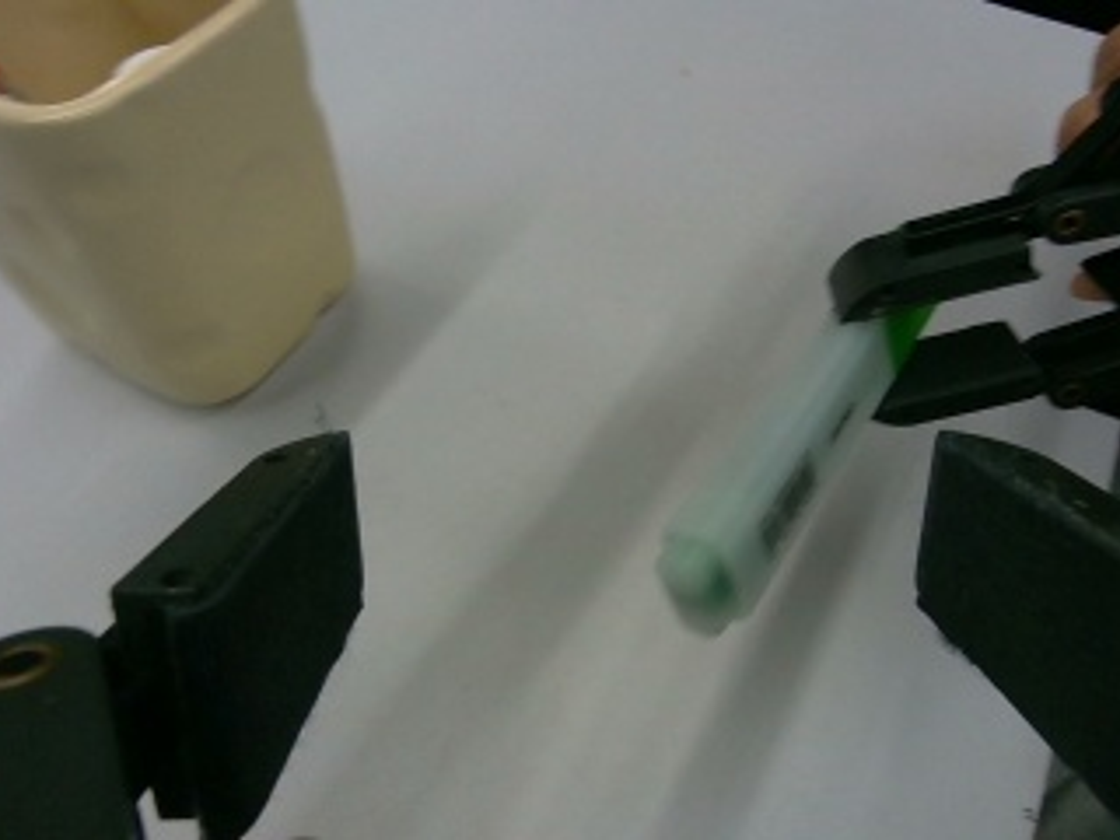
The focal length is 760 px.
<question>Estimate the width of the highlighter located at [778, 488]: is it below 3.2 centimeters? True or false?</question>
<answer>True</answer>
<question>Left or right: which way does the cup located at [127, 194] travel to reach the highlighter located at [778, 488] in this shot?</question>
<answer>Right</answer>
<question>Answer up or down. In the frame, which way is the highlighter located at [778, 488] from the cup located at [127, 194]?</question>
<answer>Down</answer>
